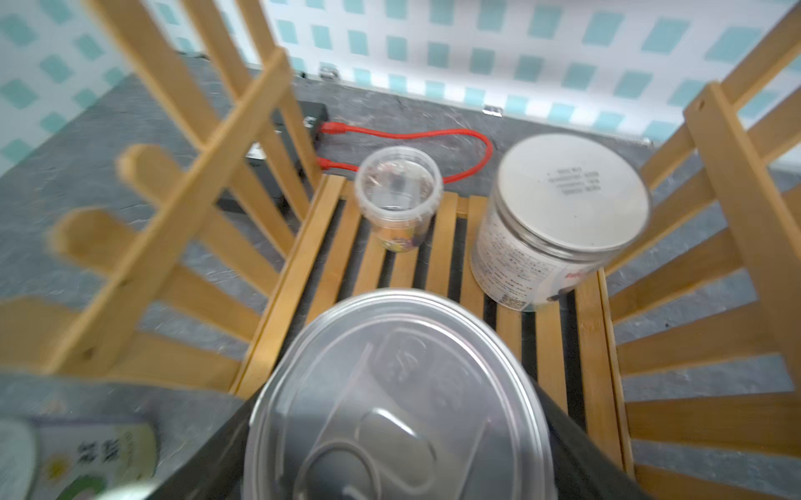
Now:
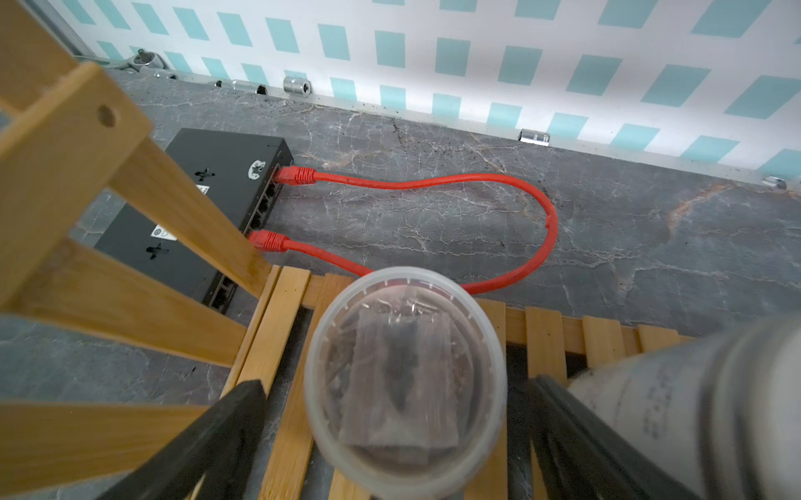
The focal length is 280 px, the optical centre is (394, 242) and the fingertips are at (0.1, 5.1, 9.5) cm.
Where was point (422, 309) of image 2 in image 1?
[408, 167]
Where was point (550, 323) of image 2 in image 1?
[482, 203]
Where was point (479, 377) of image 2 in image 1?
[431, 187]
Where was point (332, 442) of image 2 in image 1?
[370, 202]
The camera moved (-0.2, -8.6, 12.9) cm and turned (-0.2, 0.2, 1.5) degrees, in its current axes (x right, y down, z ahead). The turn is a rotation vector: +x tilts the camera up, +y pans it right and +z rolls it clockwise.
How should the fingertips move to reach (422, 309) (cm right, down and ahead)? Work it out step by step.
In image 1: (408, 167)
Lens distortion: small, but non-square pixels can throw off triangulation
Depth ~ 10.9 cm
Right of the camera ~ 1.1 cm
Down from the camera ~ 2.4 cm
Offset = (right, down, depth) - fingertips = (1.1, 2.4, 10.9) - (0.1, 5.1, 9.5) = (1.0, -2.7, 1.4) cm
Between the fingers? no
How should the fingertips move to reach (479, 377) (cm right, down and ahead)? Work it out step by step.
In image 1: (431, 187)
Lens distortion: small, but non-square pixels can throw off triangulation
Depth ~ 9.7 cm
Right of the camera ~ 2.9 cm
Down from the camera ~ 4.4 cm
Offset = (right, down, depth) - fingertips = (2.9, 4.4, 9.7) - (0.1, 5.1, 9.5) = (2.8, -0.7, 0.2) cm
Between the fingers? maybe
